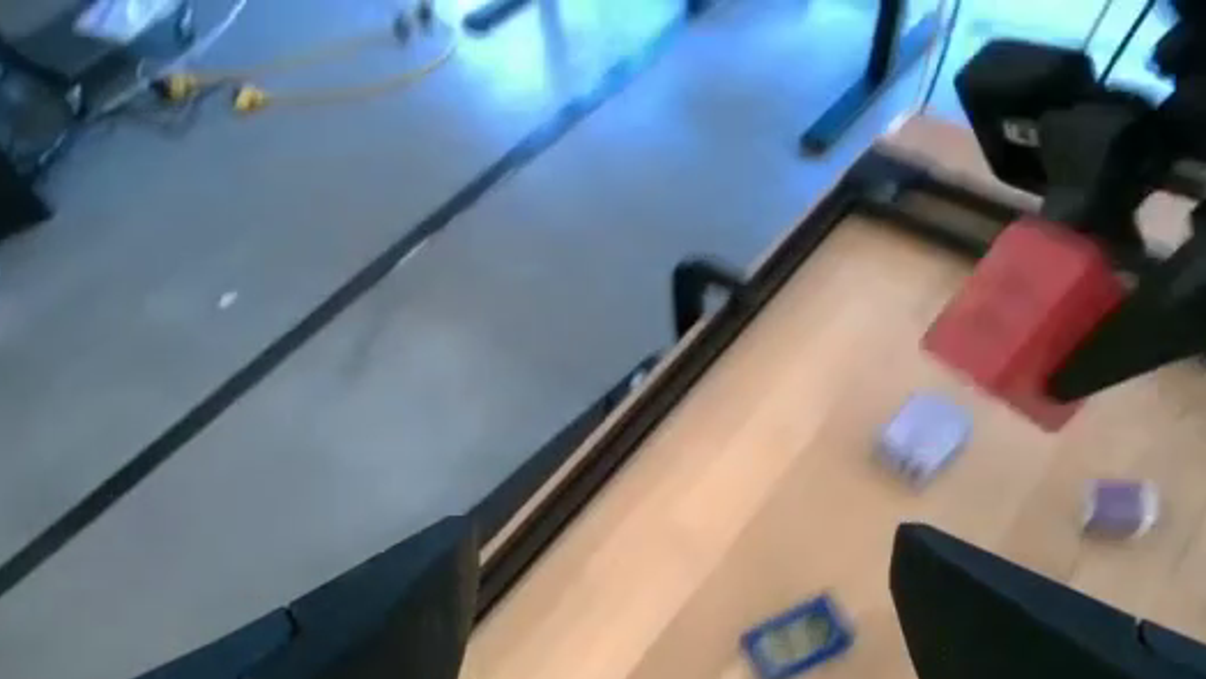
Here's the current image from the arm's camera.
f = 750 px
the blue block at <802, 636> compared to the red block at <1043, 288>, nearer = red block
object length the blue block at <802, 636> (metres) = 0.061
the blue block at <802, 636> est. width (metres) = 0.037
